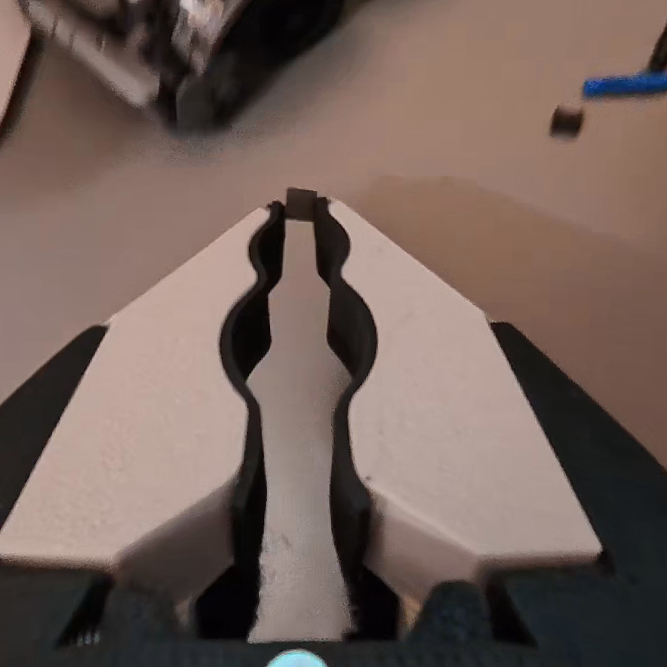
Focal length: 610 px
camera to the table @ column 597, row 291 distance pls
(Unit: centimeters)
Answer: 18 cm
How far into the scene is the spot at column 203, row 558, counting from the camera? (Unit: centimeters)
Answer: 7 cm
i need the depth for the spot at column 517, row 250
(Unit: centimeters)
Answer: 19 cm
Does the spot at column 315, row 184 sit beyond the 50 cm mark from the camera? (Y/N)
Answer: N
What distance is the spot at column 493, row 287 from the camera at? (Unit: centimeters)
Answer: 19 cm
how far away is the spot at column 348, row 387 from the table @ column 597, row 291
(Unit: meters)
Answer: 0.08 m
